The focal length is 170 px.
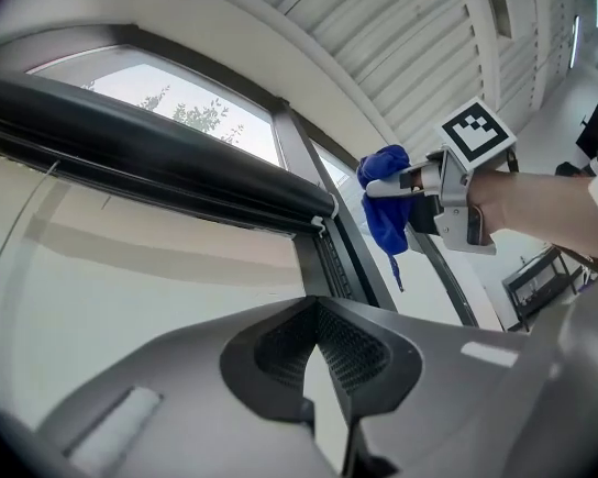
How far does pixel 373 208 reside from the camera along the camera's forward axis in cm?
21.5

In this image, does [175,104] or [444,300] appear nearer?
[175,104]

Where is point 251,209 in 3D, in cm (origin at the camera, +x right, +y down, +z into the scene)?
(-6.2, -3.7, 20.8)

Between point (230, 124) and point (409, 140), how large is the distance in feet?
5.815

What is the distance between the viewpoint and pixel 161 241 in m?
0.183

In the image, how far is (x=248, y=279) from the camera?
24.1cm

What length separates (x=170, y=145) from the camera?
140 mm

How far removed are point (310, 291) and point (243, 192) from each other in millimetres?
193

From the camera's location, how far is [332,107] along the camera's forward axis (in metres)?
0.858

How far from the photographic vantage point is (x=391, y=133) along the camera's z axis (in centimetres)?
114.4

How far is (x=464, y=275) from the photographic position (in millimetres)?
1603

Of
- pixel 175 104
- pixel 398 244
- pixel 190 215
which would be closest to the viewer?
pixel 398 244

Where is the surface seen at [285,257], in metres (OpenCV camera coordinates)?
(-0.025, 0.035, 0.307)

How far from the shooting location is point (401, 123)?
1205 millimetres

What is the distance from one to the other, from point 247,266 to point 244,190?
0.114 meters

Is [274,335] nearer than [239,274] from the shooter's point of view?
Yes

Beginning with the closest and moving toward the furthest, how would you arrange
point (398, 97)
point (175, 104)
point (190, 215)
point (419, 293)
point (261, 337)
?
point (261, 337) < point (190, 215) < point (175, 104) < point (419, 293) < point (398, 97)

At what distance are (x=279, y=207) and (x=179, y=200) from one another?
13.3 centimetres

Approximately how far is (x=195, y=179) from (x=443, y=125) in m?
0.278

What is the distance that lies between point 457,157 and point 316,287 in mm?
264

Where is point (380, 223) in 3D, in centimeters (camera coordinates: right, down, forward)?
(10.8, -1.9, 20.3)

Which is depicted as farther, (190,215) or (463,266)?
(463,266)

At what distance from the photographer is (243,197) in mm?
208
